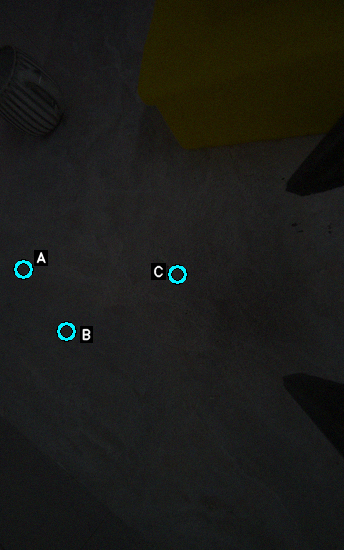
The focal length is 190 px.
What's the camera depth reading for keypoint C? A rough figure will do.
~218 millimetres.
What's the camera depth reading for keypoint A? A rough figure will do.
~332 millimetres.
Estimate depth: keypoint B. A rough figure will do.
~275 millimetres.
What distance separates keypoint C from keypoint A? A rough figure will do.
~276 millimetres.
